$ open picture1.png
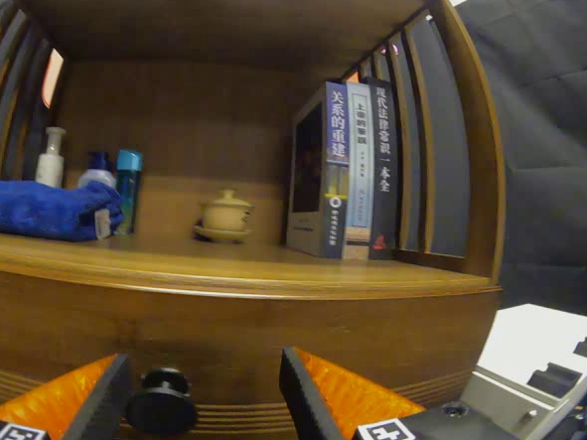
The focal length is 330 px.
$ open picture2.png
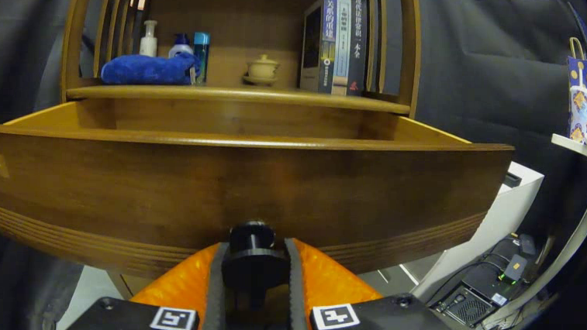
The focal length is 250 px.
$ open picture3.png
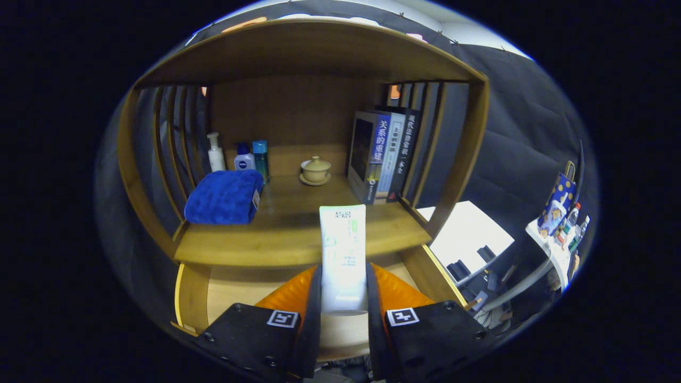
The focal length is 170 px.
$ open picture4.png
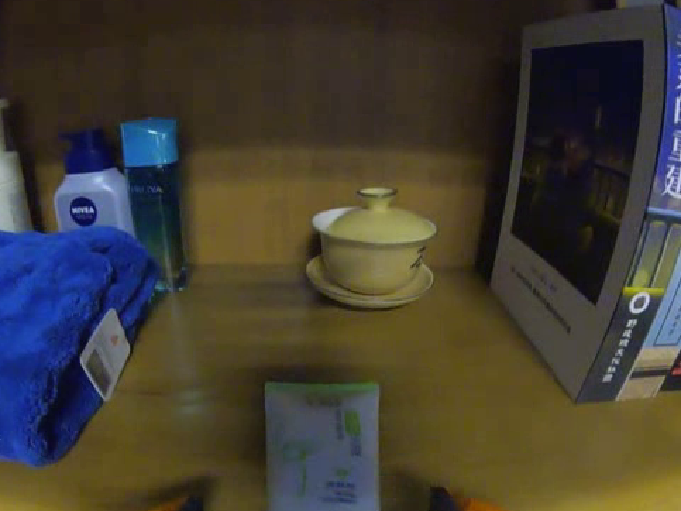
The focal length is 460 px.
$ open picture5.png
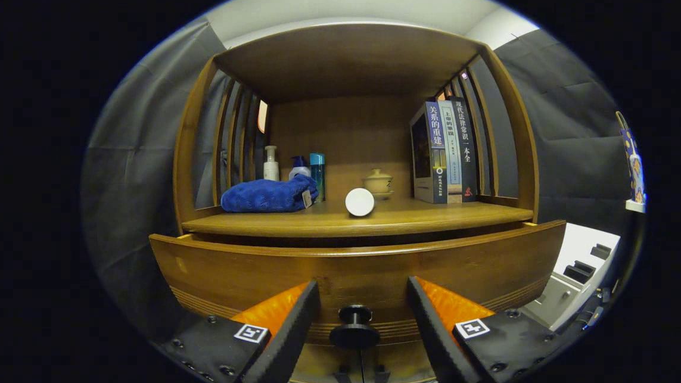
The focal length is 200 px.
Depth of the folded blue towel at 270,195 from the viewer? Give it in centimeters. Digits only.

35.9

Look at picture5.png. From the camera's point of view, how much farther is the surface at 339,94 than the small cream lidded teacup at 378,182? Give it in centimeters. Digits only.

8.0

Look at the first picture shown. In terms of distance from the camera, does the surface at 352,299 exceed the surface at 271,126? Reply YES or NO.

NO

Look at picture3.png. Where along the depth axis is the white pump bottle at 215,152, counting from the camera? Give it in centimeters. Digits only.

36.5

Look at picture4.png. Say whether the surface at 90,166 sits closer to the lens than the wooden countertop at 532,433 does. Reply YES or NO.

NO

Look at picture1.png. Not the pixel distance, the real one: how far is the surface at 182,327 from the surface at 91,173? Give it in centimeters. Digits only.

41.8

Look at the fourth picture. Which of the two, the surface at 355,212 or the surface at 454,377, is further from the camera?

surface at 355,212

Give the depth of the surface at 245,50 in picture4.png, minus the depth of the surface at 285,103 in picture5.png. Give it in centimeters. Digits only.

-30.1

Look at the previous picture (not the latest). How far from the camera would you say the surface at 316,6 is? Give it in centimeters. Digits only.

31.1

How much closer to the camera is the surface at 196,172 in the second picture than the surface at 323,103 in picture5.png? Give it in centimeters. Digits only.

48.3

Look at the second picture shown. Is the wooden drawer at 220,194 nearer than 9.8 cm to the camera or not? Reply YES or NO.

NO

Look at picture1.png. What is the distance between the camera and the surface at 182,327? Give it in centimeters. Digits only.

18.4

